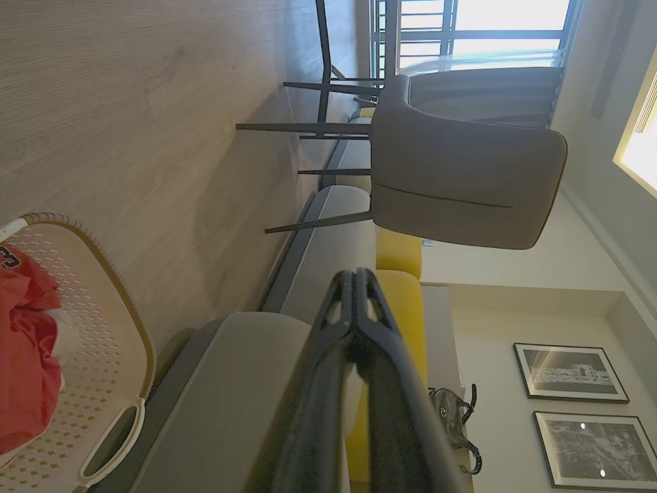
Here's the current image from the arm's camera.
Which is the more faraway one, the basket at pixel x=112, y=342 or the grey chair at pixel x=466, y=178?
A: the grey chair
B: the basket
A: the grey chair
Measure the surface at x=47, y=146 to the basket at pixel x=112, y=342, straight line.
A: 53cm
B: 30cm
B: 30cm
Taking 300cm as the threshold, is the surface at x=300, y=94 beyond it from the camera?
A: No
B: Yes
A: No
